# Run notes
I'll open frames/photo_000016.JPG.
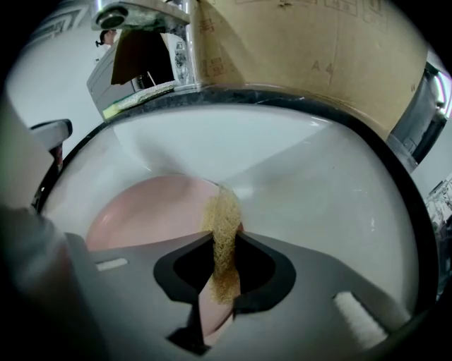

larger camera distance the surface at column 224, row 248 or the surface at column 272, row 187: The surface at column 272, row 187.
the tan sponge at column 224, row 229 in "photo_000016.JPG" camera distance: 3.7 inches.
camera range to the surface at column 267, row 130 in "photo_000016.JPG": 4.1 inches.
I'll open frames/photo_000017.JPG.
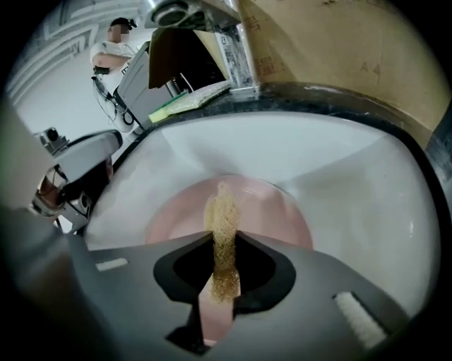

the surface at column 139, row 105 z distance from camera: 18.7 inches.
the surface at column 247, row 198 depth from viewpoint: 7.8 inches.
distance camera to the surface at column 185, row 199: 8.2 inches.
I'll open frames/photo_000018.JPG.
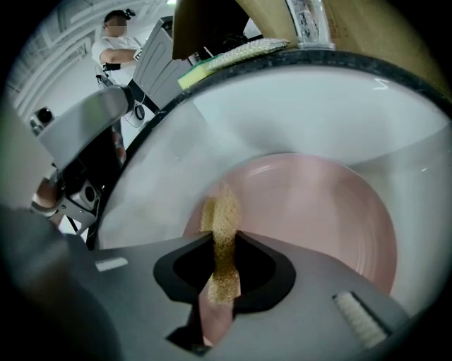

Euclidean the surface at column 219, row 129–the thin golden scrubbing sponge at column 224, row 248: 7.8 inches.
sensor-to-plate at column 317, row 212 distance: 4.7 inches.
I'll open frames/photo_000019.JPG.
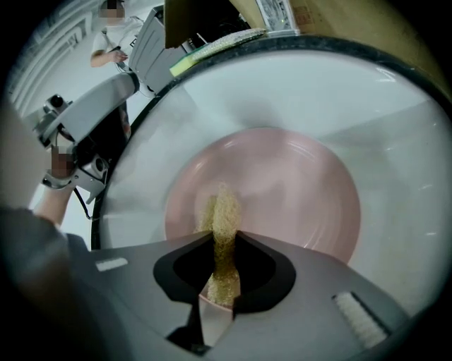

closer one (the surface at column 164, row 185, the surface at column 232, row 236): The surface at column 232, row 236.
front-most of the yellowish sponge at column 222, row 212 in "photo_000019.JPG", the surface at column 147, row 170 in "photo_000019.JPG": The yellowish sponge at column 222, row 212 in "photo_000019.JPG".
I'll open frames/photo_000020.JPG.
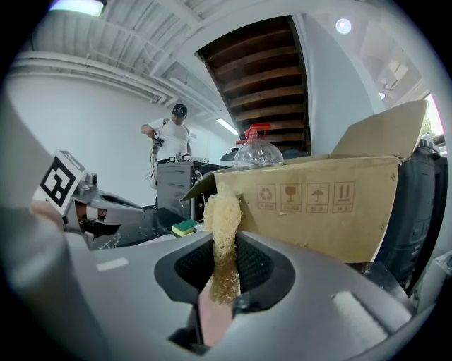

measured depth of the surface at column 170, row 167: 30.3 inches.
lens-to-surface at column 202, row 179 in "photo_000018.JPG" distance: 7.4 inches.
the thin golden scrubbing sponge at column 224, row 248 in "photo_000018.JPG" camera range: 3.4 inches.
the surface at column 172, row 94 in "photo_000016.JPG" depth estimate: 4.4 inches.
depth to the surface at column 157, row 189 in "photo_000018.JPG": 6.4 inches.
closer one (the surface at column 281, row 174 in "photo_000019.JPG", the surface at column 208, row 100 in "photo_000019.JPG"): The surface at column 281, row 174 in "photo_000019.JPG".
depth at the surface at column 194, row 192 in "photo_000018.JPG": 7.1 inches.
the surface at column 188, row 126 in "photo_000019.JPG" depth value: 8.5 inches.
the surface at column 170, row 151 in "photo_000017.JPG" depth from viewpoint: 9.8 inches.
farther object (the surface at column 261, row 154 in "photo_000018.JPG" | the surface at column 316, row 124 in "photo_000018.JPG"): The surface at column 261, row 154 in "photo_000018.JPG".
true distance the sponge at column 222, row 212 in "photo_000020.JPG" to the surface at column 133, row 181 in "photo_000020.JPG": 88.5 inches.
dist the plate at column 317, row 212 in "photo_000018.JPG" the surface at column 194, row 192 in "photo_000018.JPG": 7.7 inches.
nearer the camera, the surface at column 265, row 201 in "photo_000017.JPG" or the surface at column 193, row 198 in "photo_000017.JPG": The surface at column 265, row 201 in "photo_000017.JPG".
